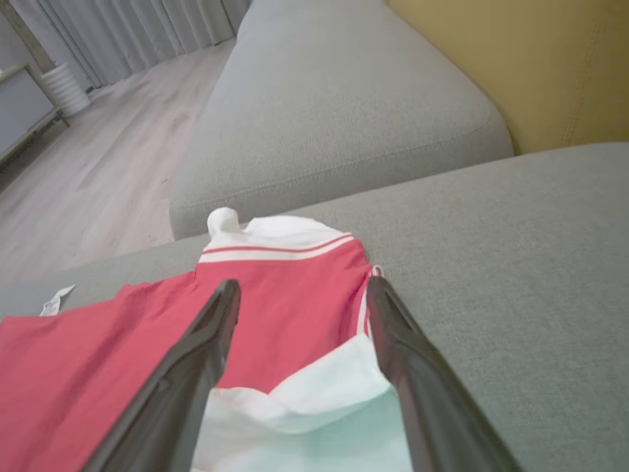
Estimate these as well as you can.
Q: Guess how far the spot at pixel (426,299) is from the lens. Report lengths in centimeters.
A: 23 centimeters
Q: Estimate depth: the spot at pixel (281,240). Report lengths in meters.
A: 0.30 meters
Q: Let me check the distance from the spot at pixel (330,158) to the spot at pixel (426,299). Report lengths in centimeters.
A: 30 centimeters
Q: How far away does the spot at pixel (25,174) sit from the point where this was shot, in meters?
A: 2.00 meters
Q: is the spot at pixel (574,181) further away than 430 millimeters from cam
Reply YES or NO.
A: NO
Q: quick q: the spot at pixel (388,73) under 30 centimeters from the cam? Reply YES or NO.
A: NO
